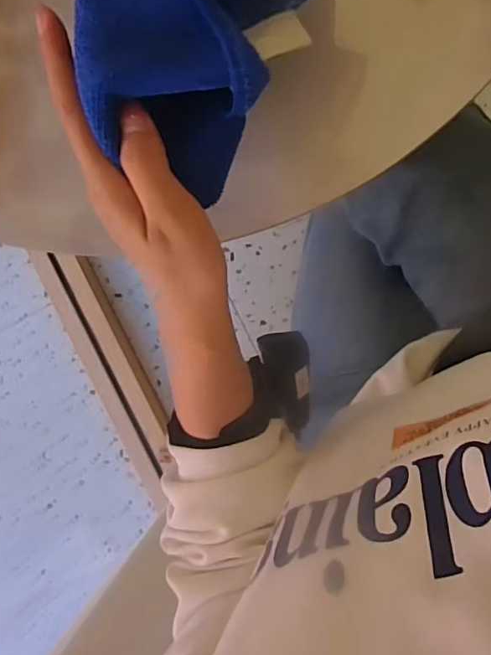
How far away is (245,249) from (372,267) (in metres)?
0.646

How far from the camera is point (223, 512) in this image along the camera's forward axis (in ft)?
1.087

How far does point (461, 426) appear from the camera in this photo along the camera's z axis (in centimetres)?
24.6

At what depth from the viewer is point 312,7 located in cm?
31.4

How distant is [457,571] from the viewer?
203mm

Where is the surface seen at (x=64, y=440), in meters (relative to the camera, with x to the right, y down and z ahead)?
(-0.403, 0.253, 1.275)

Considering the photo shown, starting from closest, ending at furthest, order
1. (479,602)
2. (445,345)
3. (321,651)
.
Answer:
(479,602) → (321,651) → (445,345)

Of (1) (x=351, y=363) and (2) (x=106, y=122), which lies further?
(1) (x=351, y=363)

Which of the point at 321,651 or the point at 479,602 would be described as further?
the point at 321,651

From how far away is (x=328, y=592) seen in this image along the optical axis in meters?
0.225

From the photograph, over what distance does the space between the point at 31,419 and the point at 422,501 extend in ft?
3.971

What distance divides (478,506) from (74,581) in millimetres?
1331

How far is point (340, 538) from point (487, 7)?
31.7 cm

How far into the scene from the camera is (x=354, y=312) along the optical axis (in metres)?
0.470

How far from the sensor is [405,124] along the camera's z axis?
1.027 ft

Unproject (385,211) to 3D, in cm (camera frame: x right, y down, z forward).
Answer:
(12.5, -10.3, 43.9)

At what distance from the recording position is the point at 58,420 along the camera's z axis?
1269 mm

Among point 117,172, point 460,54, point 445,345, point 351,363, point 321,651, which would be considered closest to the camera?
point 321,651

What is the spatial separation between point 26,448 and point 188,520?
107.9 cm

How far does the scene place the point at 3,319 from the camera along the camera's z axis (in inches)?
49.77

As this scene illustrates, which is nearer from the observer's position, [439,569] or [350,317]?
[439,569]

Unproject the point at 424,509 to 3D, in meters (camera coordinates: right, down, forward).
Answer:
(0.081, 0.080, 0.227)

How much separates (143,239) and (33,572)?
1.353 meters
